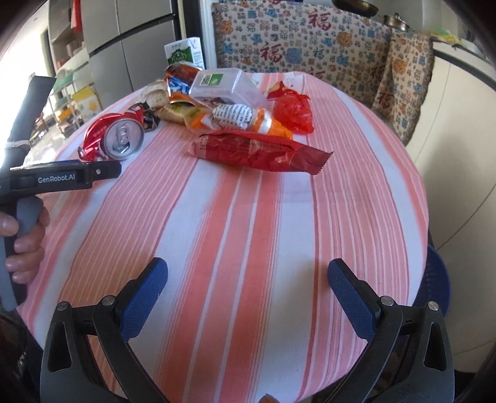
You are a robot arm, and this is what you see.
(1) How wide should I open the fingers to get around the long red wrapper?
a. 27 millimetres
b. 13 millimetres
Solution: a.
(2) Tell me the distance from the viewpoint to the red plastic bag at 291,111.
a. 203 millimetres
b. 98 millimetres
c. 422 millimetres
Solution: a.
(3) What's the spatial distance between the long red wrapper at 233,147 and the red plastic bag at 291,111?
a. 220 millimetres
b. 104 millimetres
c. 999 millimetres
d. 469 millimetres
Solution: b.
